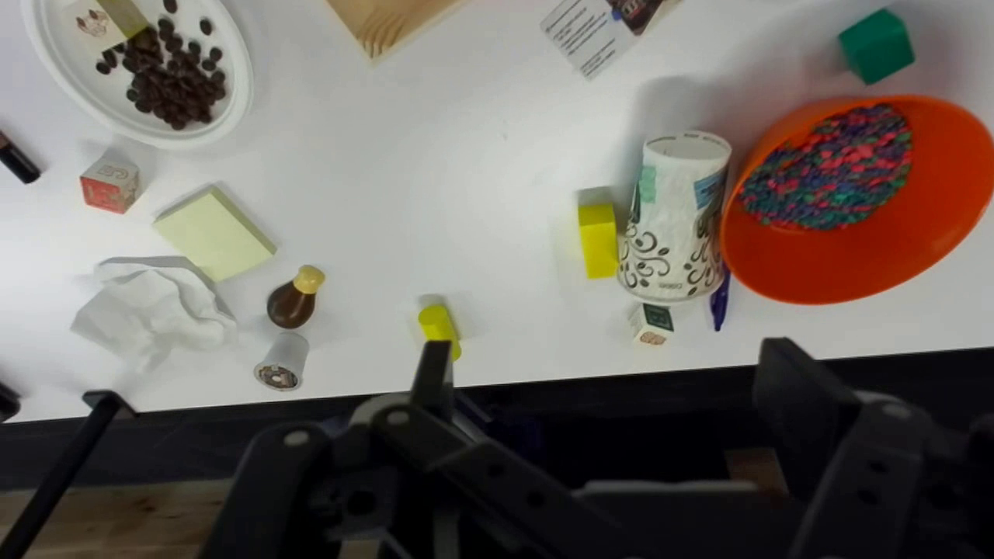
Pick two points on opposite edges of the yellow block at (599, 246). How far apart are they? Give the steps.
Real span ≈ 6.5 cm
Edge pixels: (595, 205), (603, 277)
Apparent span = √((603 - 595)² + (277 - 205)²) = 72 px
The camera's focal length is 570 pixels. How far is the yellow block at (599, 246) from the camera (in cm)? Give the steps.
Depth = focal length · real span / apparent span = 570 · 6.5 / 72 = 51.5 cm
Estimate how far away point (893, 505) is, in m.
0.083
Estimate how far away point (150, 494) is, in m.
2.156
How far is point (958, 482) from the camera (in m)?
0.111
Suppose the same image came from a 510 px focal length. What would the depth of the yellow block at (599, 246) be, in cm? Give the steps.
Depth = focal length · real span / apparent span = 510 · 6.5 / 72 = 46.0 cm
